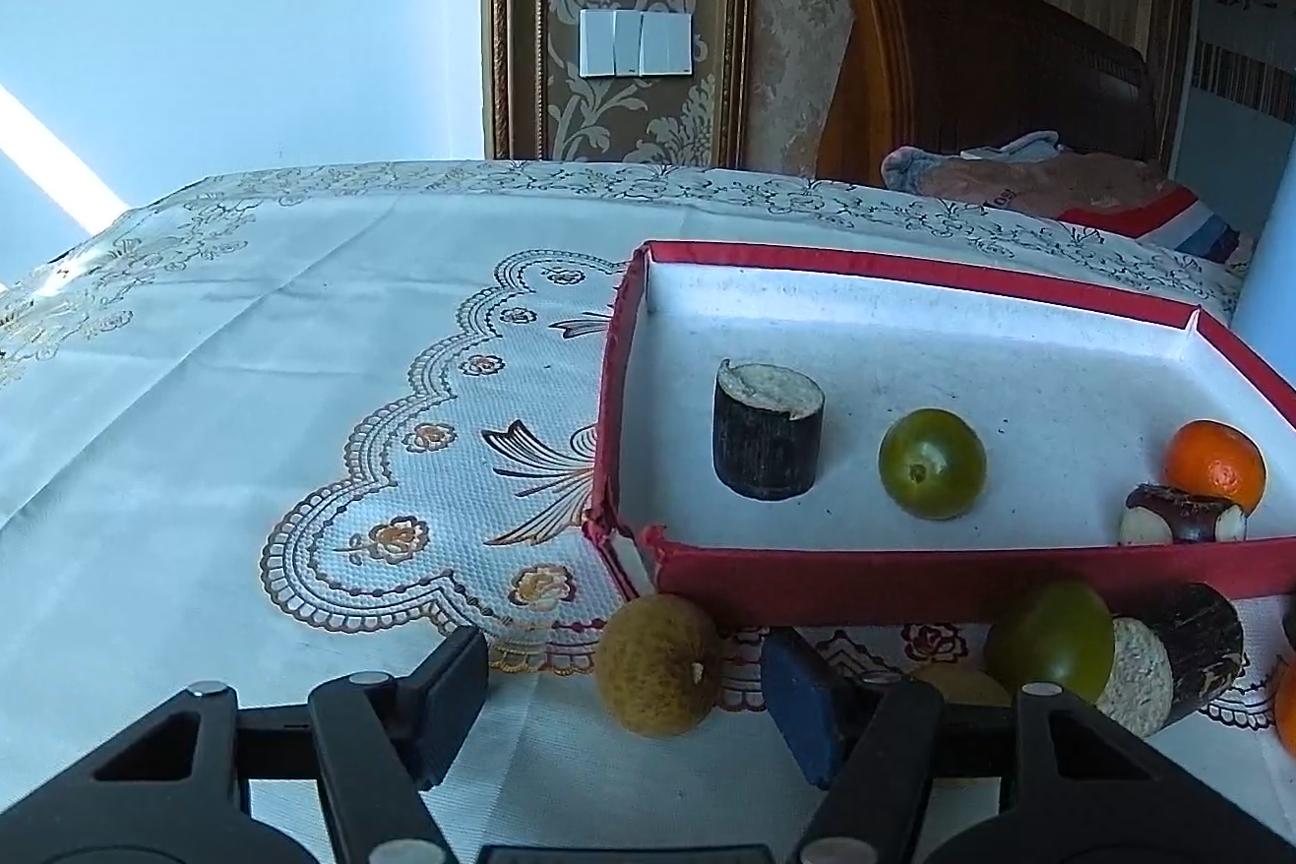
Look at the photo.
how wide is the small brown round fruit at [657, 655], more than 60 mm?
no

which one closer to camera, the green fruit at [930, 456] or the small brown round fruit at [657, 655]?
the small brown round fruit

